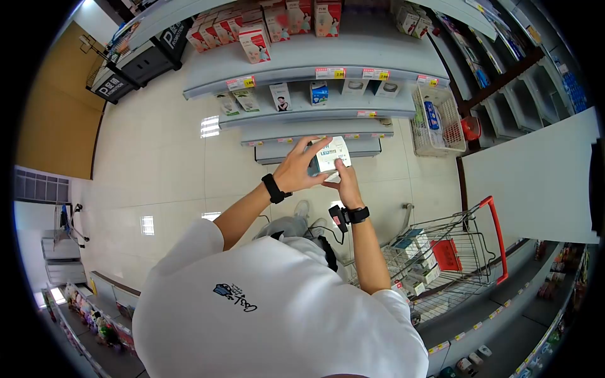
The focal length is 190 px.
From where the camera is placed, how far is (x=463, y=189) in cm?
144.4

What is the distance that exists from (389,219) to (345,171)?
3.874 ft

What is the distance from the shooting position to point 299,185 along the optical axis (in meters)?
0.417

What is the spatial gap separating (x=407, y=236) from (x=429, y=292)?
40.8 centimetres

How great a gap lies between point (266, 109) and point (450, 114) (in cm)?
162.4

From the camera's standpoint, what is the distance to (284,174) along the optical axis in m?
0.410

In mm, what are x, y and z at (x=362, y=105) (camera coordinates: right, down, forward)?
(236, -377, 794)

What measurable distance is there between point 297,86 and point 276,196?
1.849 ft

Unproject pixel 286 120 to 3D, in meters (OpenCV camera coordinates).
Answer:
(-0.117, -0.338, 0.913)

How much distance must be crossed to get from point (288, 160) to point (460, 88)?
2.206 meters

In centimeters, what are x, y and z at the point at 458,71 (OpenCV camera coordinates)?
(163.1, -129.4, 136.1)

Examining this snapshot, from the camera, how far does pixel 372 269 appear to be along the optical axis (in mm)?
433

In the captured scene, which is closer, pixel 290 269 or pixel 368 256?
pixel 290 269

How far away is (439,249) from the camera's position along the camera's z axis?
84.4cm

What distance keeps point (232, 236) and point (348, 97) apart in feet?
2.326

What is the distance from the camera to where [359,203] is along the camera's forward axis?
17.67 inches

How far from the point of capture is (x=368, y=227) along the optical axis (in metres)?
0.445

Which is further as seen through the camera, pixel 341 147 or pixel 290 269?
pixel 341 147

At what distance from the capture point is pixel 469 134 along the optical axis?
52.15 inches

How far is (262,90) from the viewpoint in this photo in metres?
0.733
